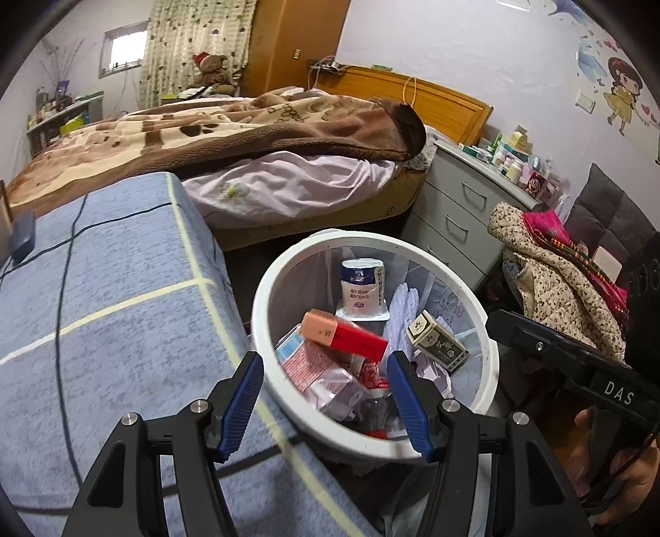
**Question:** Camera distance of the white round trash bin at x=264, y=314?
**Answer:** approx. 19.1 centimeters

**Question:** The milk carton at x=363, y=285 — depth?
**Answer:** approx. 26.6 centimeters

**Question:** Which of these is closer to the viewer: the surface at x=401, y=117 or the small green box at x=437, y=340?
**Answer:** the small green box at x=437, y=340

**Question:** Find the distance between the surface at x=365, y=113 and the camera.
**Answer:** approx. 74.9 centimeters

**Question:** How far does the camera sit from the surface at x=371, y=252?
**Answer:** approx. 30.0 centimeters

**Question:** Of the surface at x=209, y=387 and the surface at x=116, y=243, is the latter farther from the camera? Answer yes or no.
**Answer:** yes

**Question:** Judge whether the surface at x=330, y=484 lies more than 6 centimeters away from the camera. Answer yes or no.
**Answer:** yes

